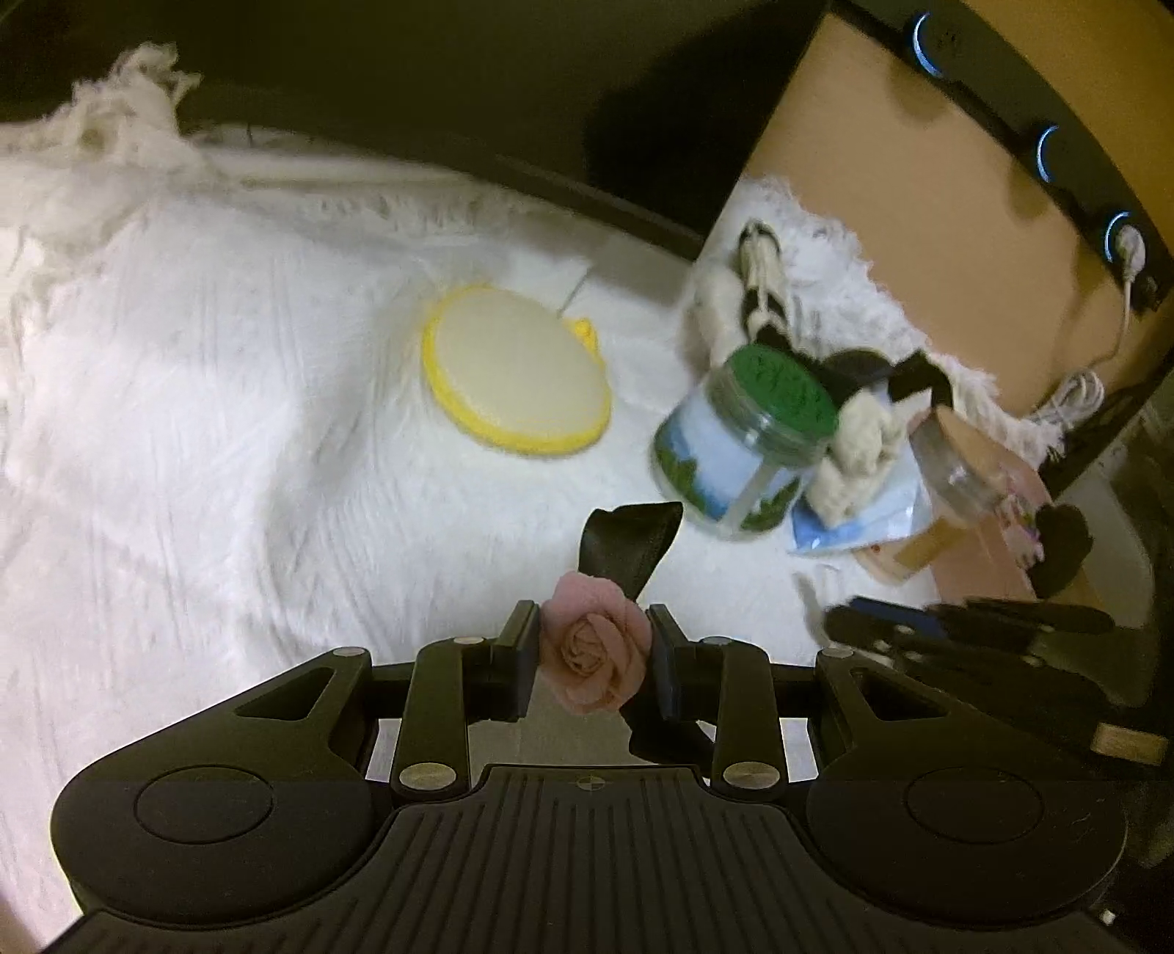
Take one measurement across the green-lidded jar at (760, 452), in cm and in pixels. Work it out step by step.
Physical size ≈ 7.5 cm
Opposite edges: (690, 393), (803, 488)
Size in the image = √((803 - 690)² + (488 - 393)²) = 148 px
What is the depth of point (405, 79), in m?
0.24
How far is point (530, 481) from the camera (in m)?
0.27
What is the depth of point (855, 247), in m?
0.39
